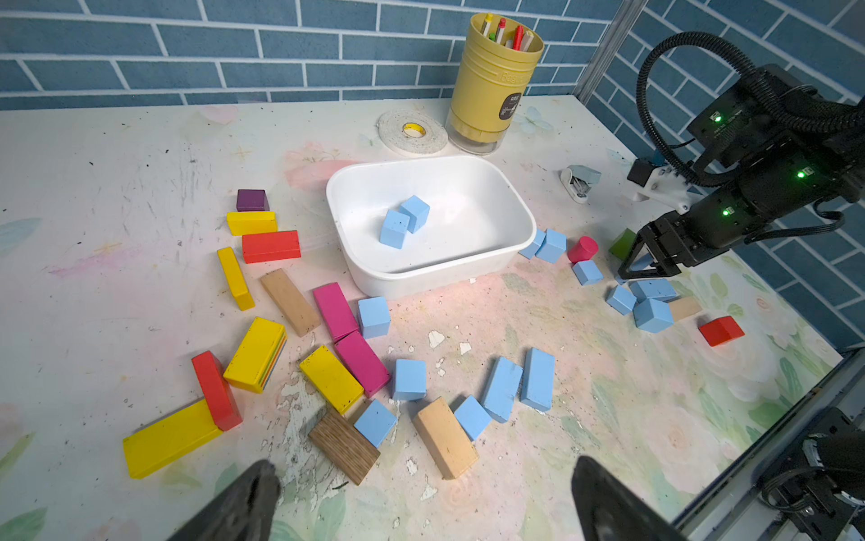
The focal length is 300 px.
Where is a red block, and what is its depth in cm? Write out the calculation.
Pixel: (208, 369)
Edges: (203, 353), (230, 428)
Span in the image = √((230 - 203)² + (428 - 353)²) = 80 px
Physical span ≈ 6.4 cm
Depth = focal length · physical span / span in the image = 300 · 6.4 / 80 = 24.0 cm
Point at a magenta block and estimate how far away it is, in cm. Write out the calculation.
Pixel: (356, 352)
Edges: (345, 337), (381, 388)
Span in the image = √((381 - 345)² + (388 - 337)²) = 62 px
Physical span ≈ 6.0 cm
Depth = focal length · physical span / span in the image = 300 · 6.0 / 62 = 29.0 cm
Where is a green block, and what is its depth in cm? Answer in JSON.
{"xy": [623, 243], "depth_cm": 47.1}
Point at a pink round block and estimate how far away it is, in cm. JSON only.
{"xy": [584, 250], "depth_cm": 43.1}
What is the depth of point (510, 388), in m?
0.319
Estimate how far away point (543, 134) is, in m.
0.628
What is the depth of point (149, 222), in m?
0.341
